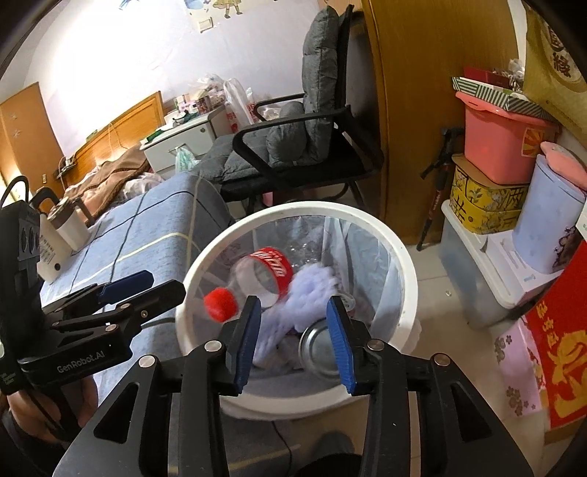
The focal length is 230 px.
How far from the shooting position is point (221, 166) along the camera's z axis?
626 millimetres

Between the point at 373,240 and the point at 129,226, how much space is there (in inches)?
17.99

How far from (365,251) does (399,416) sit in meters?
0.236

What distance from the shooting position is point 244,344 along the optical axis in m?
0.081

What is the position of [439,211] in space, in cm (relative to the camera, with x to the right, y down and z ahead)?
(52.3, -12.4, 67.2)

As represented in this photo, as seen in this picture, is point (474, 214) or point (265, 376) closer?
point (265, 376)

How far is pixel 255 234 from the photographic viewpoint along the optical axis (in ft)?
0.982

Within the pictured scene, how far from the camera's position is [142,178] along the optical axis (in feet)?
2.846

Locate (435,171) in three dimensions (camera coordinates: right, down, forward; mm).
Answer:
(453, -237, 582)

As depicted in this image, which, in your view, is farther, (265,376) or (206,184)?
(206,184)

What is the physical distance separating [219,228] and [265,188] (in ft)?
0.627

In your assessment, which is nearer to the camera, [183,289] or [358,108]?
[183,289]

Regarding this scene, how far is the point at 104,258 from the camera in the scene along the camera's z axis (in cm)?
32.6

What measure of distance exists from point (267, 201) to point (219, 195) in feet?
1.725

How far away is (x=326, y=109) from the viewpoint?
1.544ft

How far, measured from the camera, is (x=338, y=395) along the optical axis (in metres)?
0.127

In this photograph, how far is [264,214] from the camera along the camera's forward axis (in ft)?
0.956
